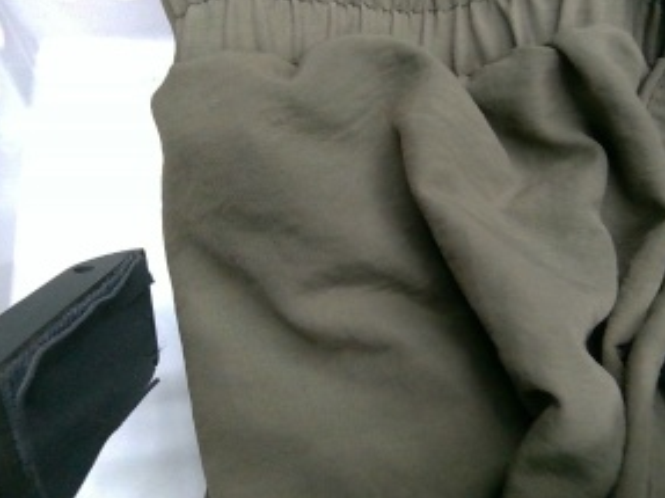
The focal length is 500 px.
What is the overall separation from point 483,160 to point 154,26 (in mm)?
115

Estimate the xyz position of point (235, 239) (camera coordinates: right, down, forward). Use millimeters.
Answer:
(-15, -1, 79)

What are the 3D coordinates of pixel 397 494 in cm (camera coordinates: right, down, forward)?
(0.8, 3.0, 6.1)

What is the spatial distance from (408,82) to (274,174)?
2.4 cm

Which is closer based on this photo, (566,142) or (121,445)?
(566,142)

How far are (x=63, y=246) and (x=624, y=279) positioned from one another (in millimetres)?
124

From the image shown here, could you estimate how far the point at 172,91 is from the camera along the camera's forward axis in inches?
3.00

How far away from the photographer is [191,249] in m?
0.075

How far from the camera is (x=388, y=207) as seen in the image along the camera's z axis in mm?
72

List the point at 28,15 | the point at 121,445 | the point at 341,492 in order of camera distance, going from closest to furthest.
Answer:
the point at 341,492 → the point at 121,445 → the point at 28,15

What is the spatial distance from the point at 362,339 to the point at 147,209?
0.273ft

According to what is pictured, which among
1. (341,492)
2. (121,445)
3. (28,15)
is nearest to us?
(341,492)

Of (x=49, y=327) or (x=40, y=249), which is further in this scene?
(x=40, y=249)

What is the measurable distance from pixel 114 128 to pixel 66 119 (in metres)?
0.013

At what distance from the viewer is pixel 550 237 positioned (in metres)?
0.066

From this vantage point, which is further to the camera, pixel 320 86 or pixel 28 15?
pixel 28 15

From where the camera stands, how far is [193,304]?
0.246 ft

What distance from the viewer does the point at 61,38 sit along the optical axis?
145 millimetres

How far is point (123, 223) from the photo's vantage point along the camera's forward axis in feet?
0.434

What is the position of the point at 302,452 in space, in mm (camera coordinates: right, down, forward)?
(-4, 26, 64)

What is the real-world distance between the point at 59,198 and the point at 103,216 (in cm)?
1.2

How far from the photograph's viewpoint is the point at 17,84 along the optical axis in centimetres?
13.5

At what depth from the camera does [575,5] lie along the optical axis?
8.2 cm
